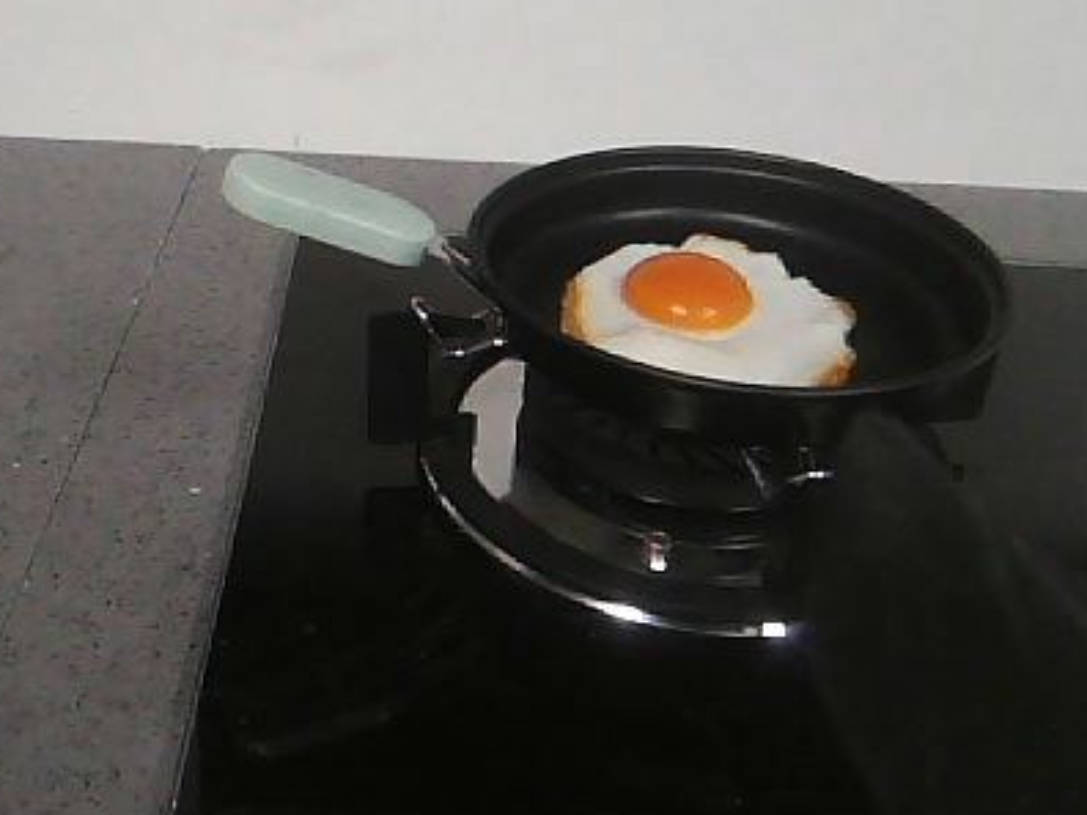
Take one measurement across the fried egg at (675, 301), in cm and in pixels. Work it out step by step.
Real span ~ 8.7 cm
Edge pixels: (567, 286), (850, 326)
Span in the image = sqrt((850 - 567)**2 + (326 - 286)**2) = 286 px
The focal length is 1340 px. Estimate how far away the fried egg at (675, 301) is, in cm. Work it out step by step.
Distance = focal length * real span / span in the image = 1340 * 8.7 / 286 = 40.8 cm
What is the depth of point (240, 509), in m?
0.439
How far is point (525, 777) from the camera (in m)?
0.346
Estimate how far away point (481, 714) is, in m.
0.364
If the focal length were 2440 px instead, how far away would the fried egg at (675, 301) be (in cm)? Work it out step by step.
Distance = focal length * real span / span in the image = 2440 * 8.7 / 286 = 74.2 cm
